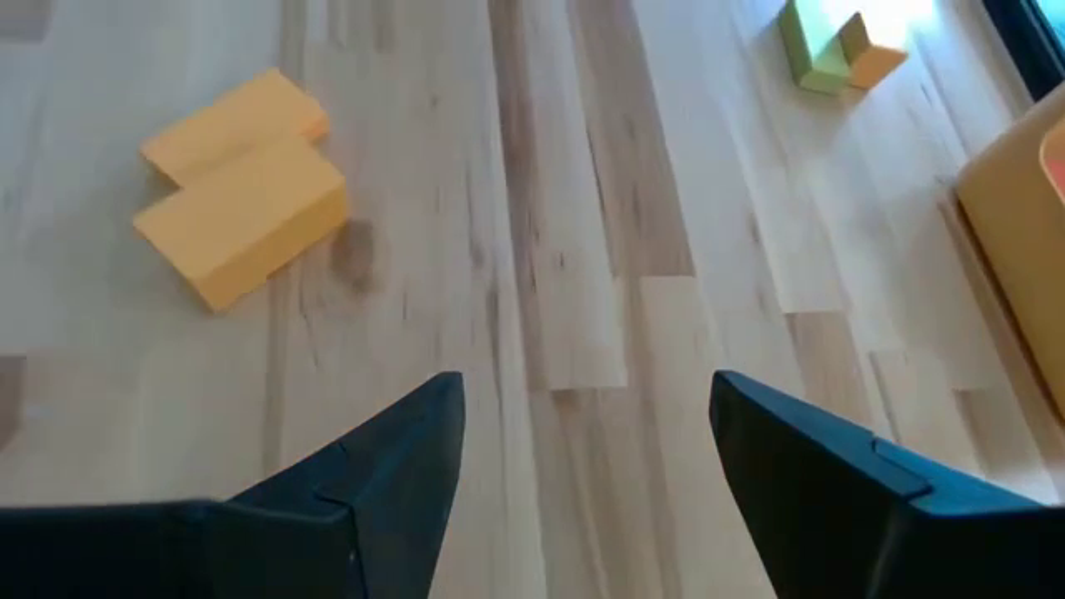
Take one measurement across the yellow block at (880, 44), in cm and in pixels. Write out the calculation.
Physical size ≈ 3.6 cm
Opposite edges: (846, 54), (906, 38)
Size in pixels = sqrt((906 - 846)^2 + (54 - 38)^2) = 62 px
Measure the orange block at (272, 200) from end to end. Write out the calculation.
Physical size ≈ 5.9 cm
Opposite edges: (175, 265), (329, 163)
Size in pixels = sqrt((329 - 175)^2 + (265 - 163)^2) = 185 px
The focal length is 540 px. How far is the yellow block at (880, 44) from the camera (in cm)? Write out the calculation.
Depth = focal length * physical size / size in pixels = 540 * 3.6 / 62 = 31.4 cm
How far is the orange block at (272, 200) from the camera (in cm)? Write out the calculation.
Depth = focal length * physical size / size in pixels = 540 * 5.9 / 185 = 17.2 cm
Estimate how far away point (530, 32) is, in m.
0.28
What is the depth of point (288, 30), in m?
0.24
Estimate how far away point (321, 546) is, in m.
0.05
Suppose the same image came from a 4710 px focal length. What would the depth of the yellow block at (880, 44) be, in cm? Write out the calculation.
Depth = focal length * physical size / size in pixels = 4710 * 3.6 / 62 = 273.5 cm
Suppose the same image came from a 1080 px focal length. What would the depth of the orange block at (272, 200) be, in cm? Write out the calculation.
Depth = focal length * physical size / size in pixels = 1080 * 5.9 / 185 = 34.4 cm
